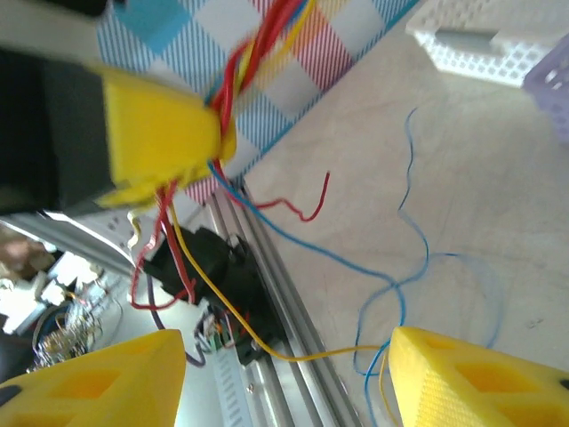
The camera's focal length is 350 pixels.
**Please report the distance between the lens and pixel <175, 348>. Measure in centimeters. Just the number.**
8.8

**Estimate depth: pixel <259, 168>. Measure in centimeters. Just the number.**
67.8

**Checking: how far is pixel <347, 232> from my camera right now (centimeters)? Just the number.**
43.8

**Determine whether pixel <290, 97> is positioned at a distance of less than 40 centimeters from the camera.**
Nope

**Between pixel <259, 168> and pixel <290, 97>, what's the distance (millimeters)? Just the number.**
158

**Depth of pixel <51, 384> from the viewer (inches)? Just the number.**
2.6

